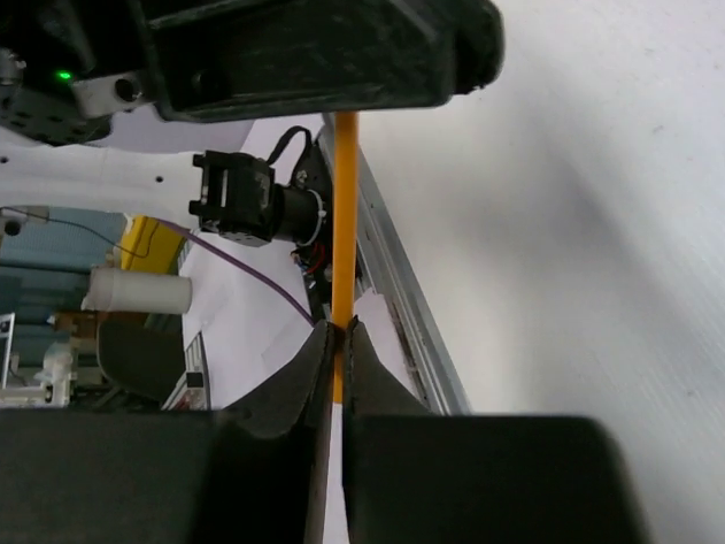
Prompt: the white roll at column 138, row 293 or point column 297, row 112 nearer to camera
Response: Point column 297, row 112

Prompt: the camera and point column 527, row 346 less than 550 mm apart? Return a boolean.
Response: True

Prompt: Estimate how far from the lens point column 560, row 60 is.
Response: 30.9 cm

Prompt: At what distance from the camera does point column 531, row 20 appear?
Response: 33.2 cm

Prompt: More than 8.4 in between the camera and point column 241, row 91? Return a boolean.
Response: False

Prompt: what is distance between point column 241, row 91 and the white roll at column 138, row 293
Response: 85.8 cm

